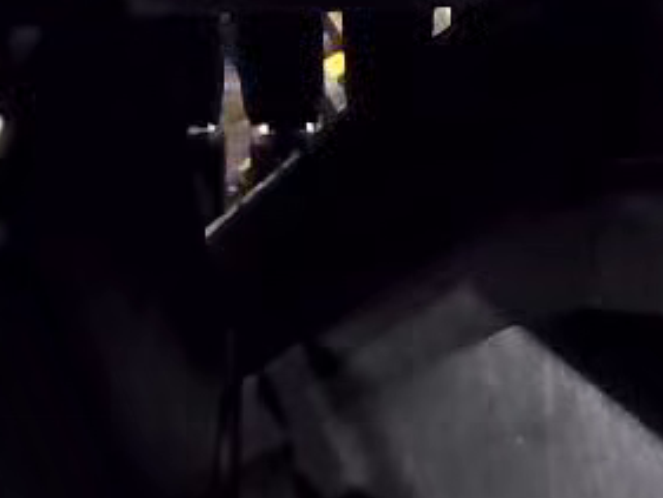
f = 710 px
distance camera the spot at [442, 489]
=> 7.8 centimetres
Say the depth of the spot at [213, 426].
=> 7.9 centimetres
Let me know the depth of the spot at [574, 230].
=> 7.6 centimetres
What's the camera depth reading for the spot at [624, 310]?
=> 7.7 centimetres
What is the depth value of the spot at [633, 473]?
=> 7.4 centimetres
